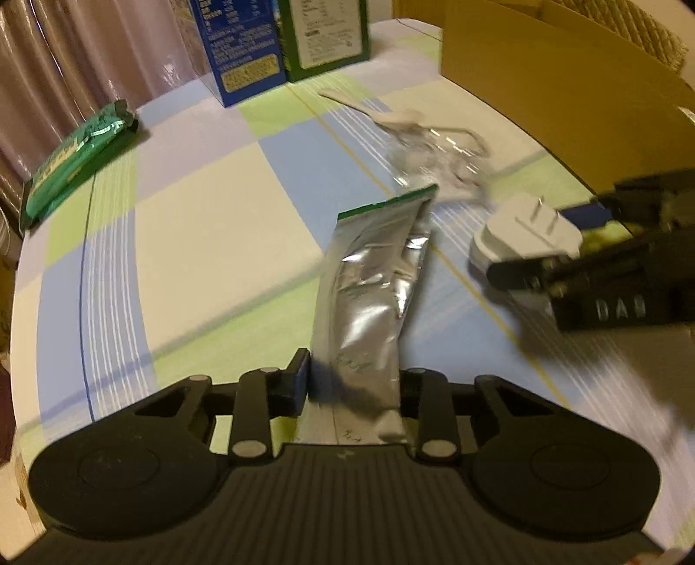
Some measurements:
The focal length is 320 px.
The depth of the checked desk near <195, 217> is 25.3 centimetres.
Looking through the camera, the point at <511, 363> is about 17.1 centimetres away.
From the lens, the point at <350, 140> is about 28.6 centimetres away.
